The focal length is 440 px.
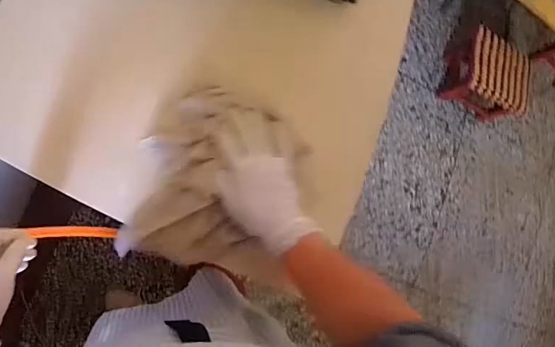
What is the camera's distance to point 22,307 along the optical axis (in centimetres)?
114.0

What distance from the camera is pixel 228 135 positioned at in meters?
0.576

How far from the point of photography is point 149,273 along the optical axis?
1.314m

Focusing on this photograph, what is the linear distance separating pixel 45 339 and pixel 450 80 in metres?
1.702

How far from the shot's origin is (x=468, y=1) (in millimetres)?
1738

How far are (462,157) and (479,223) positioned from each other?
27.0 cm

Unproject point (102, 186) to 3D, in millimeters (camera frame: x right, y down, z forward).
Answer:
(-223, 20, 539)

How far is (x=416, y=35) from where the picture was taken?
63.42 inches

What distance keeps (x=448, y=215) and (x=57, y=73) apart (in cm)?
144.7

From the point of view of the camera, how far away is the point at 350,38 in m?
0.640

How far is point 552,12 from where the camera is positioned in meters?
1.233

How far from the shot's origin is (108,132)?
0.535 m

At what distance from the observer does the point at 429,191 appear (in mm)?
1570

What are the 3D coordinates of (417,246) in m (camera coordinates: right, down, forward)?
(0.517, 0.270, 1.541)

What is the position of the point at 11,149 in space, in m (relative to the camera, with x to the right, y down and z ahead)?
(-0.344, -0.023, 0.503)
